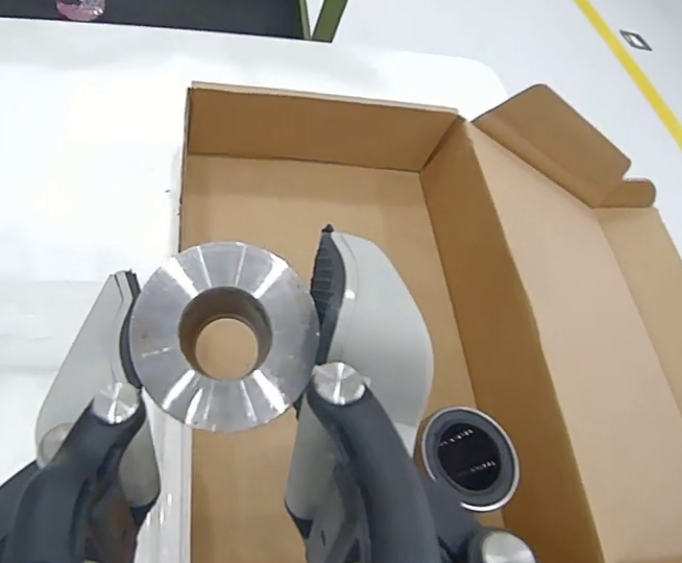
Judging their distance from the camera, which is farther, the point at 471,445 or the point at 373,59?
the point at 373,59

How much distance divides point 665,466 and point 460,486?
7.43 inches

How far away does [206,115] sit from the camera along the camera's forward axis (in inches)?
14.15

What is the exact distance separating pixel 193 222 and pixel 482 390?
233 mm

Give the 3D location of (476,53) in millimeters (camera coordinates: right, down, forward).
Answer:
(448, -768, 1765)

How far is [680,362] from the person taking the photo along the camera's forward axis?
458 mm

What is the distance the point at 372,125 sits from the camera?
1.303 ft

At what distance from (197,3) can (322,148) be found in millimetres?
545

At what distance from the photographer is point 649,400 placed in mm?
400

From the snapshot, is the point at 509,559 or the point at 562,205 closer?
the point at 509,559

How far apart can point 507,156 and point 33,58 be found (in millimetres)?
413

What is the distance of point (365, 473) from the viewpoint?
0.078 meters

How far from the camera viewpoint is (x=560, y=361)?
1.049 ft

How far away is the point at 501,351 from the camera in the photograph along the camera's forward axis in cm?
34.3

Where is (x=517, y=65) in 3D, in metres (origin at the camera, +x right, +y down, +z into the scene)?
(0.595, -0.737, 1.806)

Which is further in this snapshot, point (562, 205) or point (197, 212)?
point (562, 205)

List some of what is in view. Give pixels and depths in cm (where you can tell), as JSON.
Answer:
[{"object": "metal ring", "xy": [165, 341]}, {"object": "black cylinder", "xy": [468, 463], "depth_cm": 27.3}]

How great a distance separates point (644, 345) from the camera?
0.448 m
